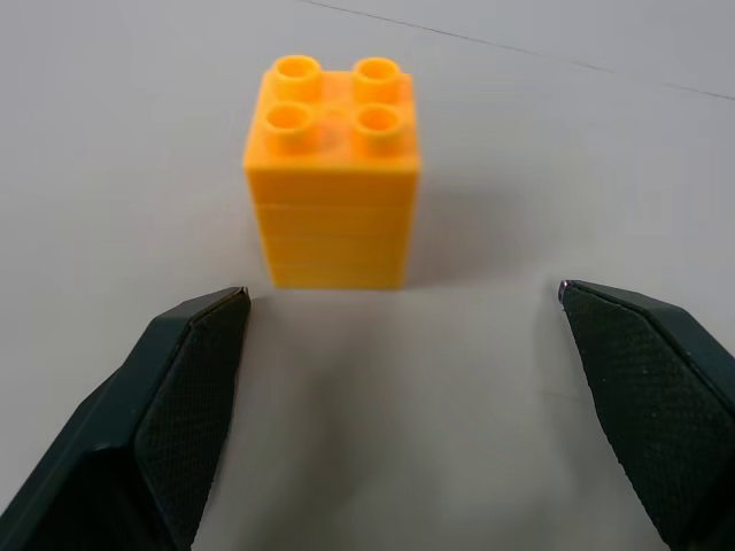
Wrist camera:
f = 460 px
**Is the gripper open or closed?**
The gripper is open.

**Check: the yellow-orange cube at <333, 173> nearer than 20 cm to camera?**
Yes.

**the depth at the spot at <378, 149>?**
7.9 cm.

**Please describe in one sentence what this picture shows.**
A stack of yellow-orange toy building bricks stands on a pale, smooth surface, with the two dark jaws of a gripper visible at the lower left and right.

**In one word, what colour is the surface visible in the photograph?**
Grey

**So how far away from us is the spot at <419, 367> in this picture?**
9.7 cm.

